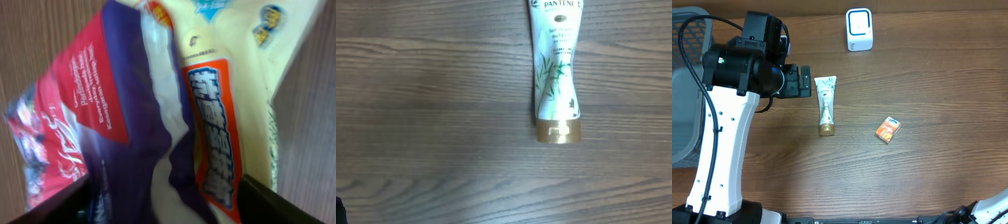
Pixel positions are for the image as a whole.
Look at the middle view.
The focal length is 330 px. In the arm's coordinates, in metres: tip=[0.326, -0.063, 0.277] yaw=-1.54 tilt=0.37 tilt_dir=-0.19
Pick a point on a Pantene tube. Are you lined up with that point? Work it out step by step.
Pantene tube: at (556, 43)
Where the gripper would land: (488, 106)
Offset right in the image ≈ 0.069 m
Offset up in the image ≈ 0.070 m
Image right, in the arm's axes = (cos(yaw), sin(yaw)) = (cos(-1.54), sin(-1.54)) = (0.031, -1.000)
Image up, in the arm's axes = (-sin(yaw), cos(yaw)) = (1.000, 0.031)
Move = offset right × image right + offset up × image up = 0.069 × (0.031, -1.000) + 0.070 × (1.000, 0.031) = (0.072, -0.067) m
Target = tip + move = (0.326, -0.063) + (0.072, -0.067) = (0.398, -0.130) m
Distance to move = √(0.072² + (-0.067)²) = 0.098 m
Lined up (within 0.02 m)? 0.098 ≥ 0.02, so no
